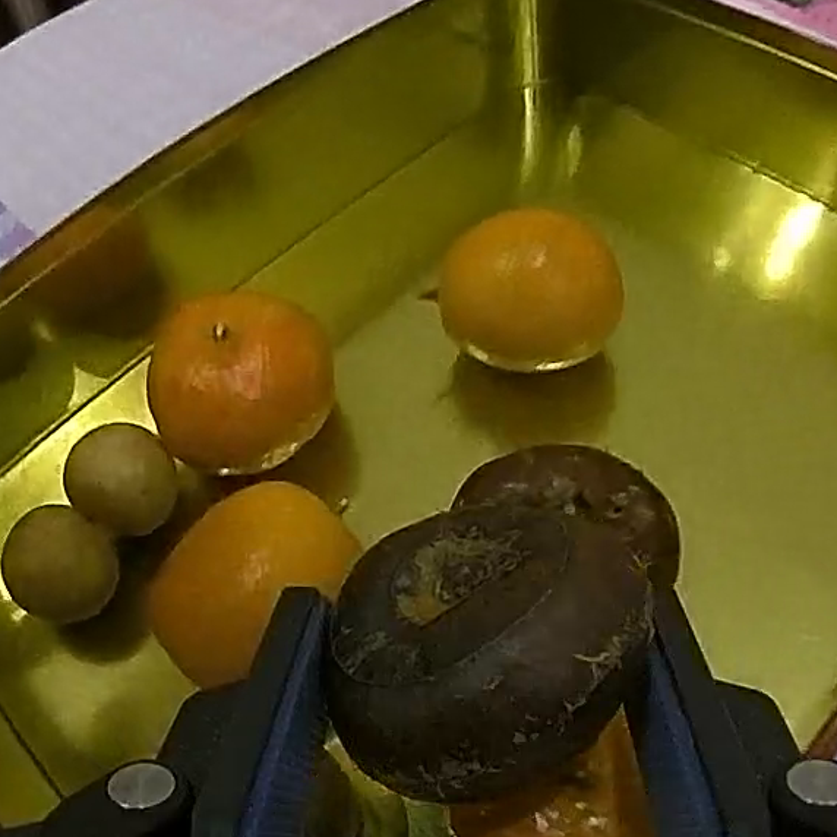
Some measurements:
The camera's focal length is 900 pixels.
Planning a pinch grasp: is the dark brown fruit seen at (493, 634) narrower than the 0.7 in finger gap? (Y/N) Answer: N
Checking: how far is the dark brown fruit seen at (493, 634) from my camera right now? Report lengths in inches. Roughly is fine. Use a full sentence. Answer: Along the camera's viewing axis, the dark brown fruit seen at (493, 634) is 4 in out.
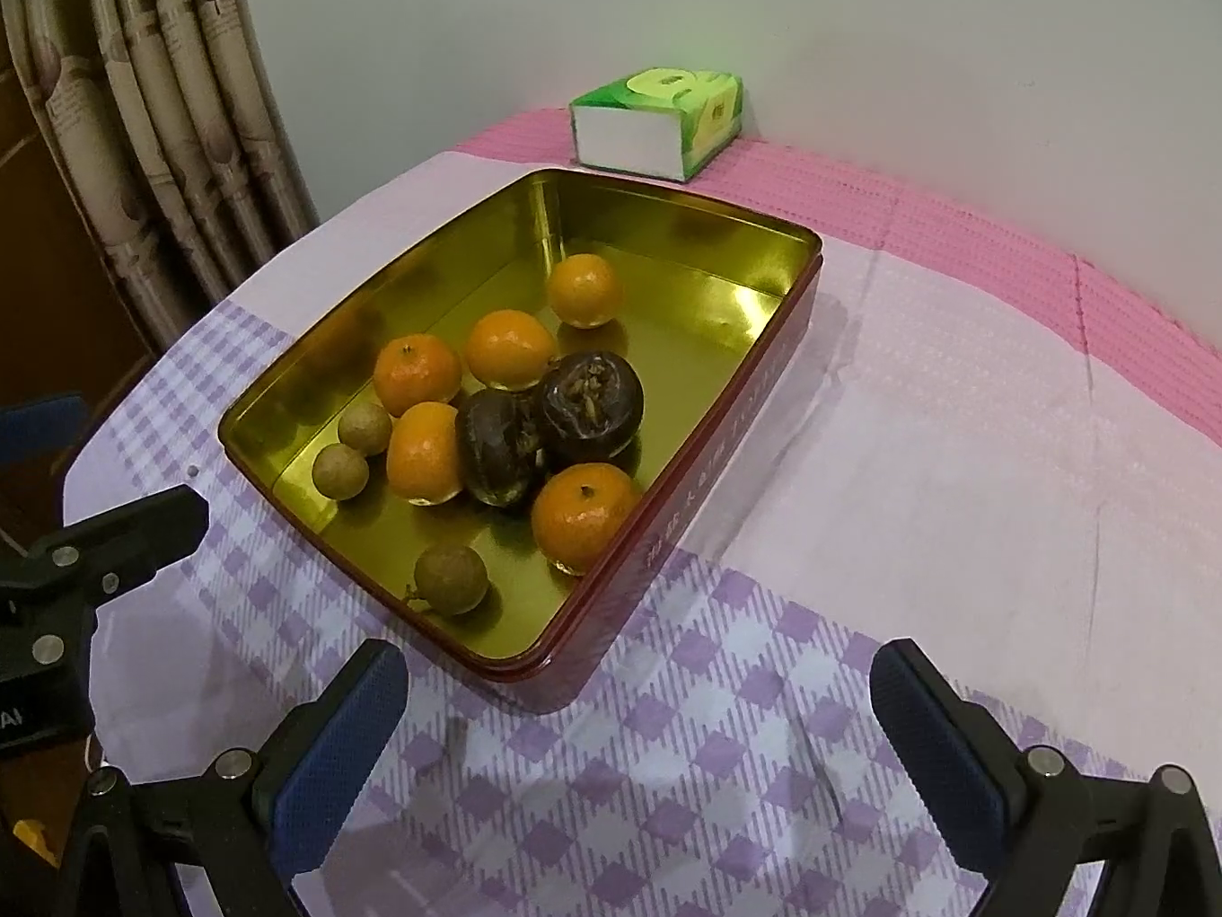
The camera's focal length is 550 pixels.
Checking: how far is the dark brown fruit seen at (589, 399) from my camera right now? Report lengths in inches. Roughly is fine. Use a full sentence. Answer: Along the camera's viewing axis, the dark brown fruit seen at (589, 399) is 7 in out.
